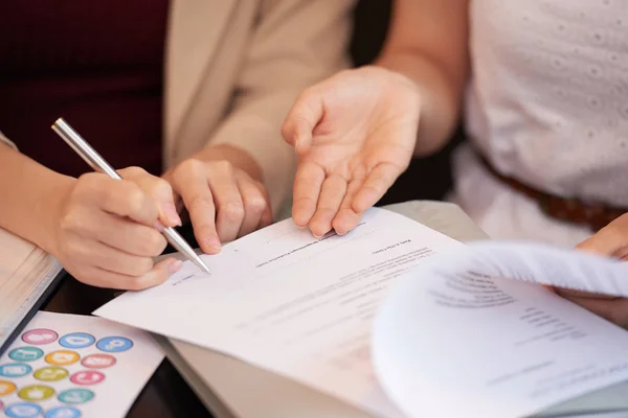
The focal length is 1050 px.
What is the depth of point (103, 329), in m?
0.61
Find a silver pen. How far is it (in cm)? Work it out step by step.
Position in the image: (113, 175)
Endpoints: (54, 122), (209, 273)
Span in the image = sqrt((209 - 54)^2 + (273 - 122)^2) = 216 px
Physical span ≈ 13.0 cm
Depth = focal length * physical span / span in the image = 1050 * 13.0 / 216 = 63.2 cm
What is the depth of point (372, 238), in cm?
66.4
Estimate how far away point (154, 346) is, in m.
0.60
